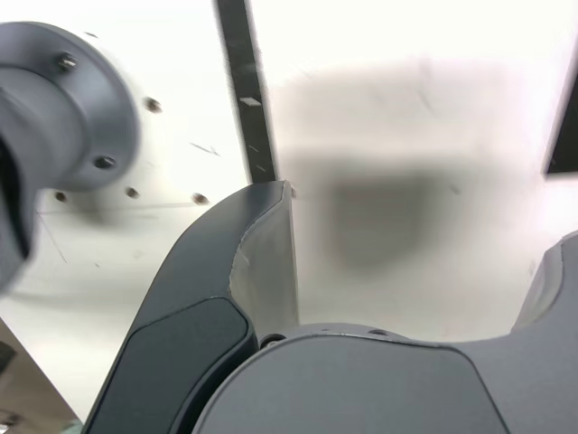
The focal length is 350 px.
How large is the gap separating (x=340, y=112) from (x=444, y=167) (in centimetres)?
7.7

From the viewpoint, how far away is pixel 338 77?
202mm

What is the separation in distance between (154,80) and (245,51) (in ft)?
0.192

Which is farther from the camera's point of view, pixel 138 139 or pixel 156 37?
pixel 138 139

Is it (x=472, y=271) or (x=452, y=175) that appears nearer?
(x=452, y=175)

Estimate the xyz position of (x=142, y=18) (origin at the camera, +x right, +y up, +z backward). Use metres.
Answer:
(-0.080, 0.111, -0.194)

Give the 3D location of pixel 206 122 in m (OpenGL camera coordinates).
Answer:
(-0.051, 0.060, -0.223)

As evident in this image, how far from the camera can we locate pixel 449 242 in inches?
10.05

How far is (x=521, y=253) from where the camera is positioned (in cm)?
25.5

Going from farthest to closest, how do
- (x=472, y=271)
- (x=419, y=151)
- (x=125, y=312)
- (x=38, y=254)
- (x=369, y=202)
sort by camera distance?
(x=125, y=312) → (x=38, y=254) → (x=472, y=271) → (x=369, y=202) → (x=419, y=151)

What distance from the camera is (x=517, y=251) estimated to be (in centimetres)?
25.4

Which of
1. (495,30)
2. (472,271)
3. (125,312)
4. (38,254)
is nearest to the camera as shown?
(495,30)

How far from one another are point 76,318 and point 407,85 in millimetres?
353

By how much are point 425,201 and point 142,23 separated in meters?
0.206

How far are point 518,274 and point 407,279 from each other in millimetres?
82

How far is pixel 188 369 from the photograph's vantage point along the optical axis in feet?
0.207

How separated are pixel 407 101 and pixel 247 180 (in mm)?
113

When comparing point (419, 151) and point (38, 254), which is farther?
point (38, 254)

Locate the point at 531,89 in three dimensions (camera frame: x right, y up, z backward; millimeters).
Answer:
(138, 72, -197)

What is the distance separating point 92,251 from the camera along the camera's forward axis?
29.0 cm

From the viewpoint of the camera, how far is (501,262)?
260mm

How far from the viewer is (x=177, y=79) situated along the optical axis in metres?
0.210

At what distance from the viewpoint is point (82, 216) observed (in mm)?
272
